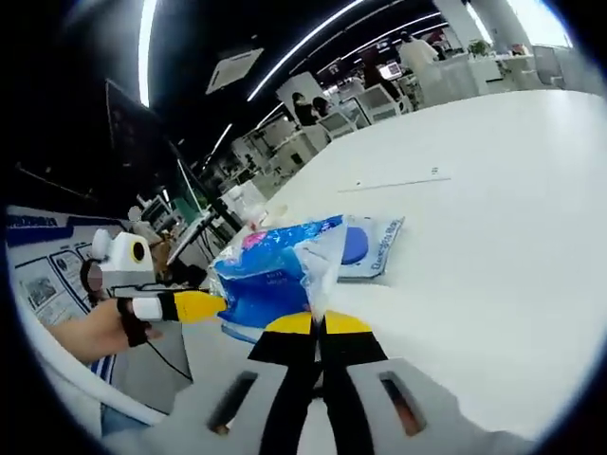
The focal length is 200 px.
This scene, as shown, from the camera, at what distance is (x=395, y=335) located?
173 millimetres

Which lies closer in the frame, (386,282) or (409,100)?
(386,282)

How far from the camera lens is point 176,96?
2343 millimetres

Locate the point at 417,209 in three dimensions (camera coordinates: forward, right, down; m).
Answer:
(0.296, 0.172, -0.021)

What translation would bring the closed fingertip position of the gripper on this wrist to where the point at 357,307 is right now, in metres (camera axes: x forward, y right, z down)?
(0.104, 0.045, 0.052)

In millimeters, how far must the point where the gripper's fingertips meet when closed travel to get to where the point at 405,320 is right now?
113

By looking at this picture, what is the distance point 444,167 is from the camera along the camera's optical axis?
327 mm

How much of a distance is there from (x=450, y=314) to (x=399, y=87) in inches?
126.57

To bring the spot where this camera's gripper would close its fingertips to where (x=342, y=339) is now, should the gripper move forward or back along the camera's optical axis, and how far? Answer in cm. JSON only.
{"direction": "back", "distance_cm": 5.4}

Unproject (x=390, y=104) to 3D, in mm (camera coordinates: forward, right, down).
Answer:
(2050, 971, -1477)

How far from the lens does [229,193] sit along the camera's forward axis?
43.0 cm

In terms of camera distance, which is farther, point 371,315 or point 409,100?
point 409,100

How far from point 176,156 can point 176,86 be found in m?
2.868

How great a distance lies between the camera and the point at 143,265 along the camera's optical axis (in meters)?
0.173

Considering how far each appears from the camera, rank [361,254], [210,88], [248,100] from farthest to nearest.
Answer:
1. [248,100]
2. [210,88]
3. [361,254]

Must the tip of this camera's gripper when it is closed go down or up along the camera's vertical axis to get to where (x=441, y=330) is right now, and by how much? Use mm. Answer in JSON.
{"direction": "down", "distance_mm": 50}

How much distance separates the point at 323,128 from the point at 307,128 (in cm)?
86.1

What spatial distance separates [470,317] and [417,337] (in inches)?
2.32

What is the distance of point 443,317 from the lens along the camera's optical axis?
15.3cm

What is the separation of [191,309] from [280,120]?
19.126 ft

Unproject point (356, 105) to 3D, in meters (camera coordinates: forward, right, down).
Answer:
(3.006, 0.759, -2.045)

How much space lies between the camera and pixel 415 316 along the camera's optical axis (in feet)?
0.575

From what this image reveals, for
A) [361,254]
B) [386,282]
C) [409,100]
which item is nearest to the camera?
[386,282]

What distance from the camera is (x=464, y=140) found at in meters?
0.344

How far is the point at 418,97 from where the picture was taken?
2260mm

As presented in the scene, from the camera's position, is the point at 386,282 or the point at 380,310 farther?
the point at 386,282

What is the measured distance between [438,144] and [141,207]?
5743 millimetres
